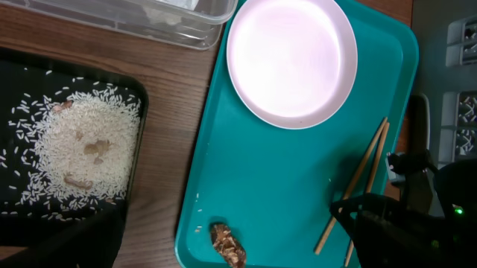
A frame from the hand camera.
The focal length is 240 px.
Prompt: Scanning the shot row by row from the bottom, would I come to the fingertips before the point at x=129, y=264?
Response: No.

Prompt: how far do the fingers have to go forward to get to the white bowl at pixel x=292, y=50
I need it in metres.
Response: Around 0.273 m to go.

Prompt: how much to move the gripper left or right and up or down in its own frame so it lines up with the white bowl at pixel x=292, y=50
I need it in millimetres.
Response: It's 72 mm right and 30 mm up.

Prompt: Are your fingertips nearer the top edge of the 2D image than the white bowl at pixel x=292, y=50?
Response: No.

